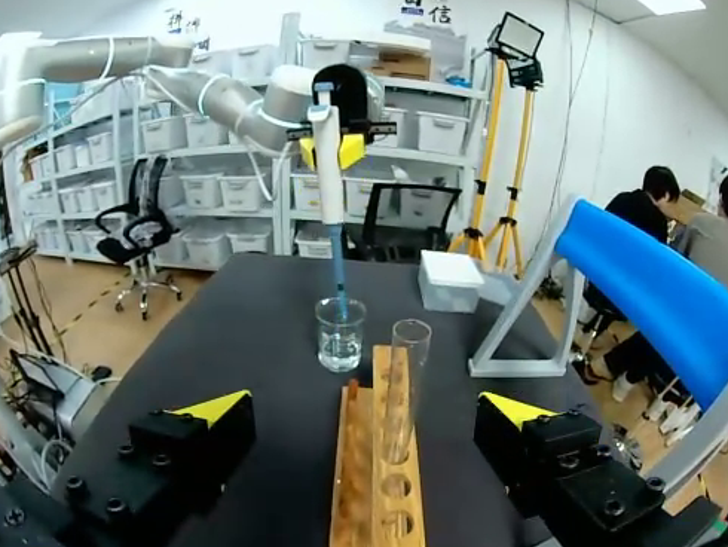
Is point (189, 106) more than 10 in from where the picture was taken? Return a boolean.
true
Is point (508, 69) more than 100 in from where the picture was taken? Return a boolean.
false
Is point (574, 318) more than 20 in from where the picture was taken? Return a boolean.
false
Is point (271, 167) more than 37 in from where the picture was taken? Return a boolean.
true
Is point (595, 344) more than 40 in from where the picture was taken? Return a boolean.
true
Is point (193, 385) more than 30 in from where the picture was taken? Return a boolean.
false
